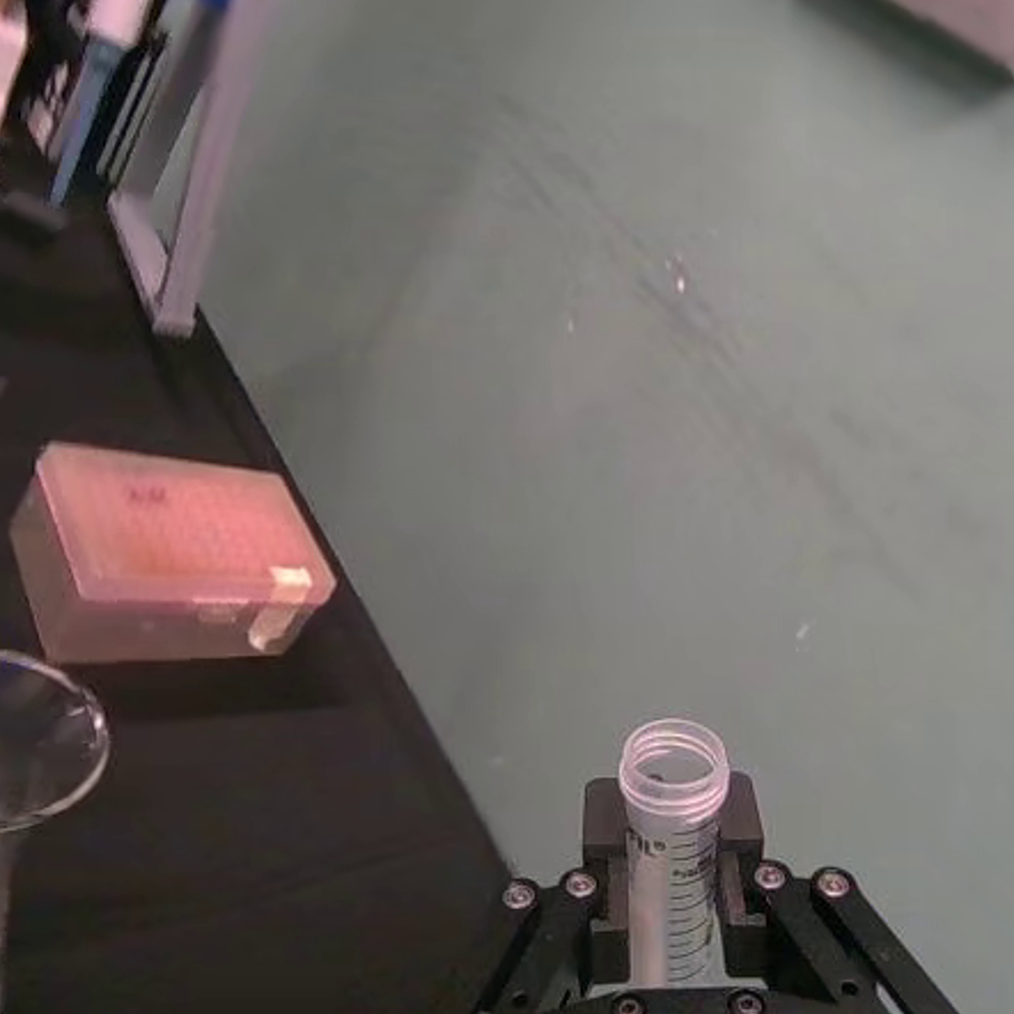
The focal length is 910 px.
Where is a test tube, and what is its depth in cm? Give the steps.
Location: (673, 760)
Edge pixels: (627, 853), (714, 853)
Span in the image = 714 − 627 = 87 px
Physical span ≈ 1.4 cm
Distance from the camera = focal length × physical span ÷ span in the image = 910 × 1.4 ÷ 87 = 14.6 cm
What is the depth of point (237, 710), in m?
0.42
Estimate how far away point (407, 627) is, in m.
1.02
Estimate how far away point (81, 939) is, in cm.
31.0
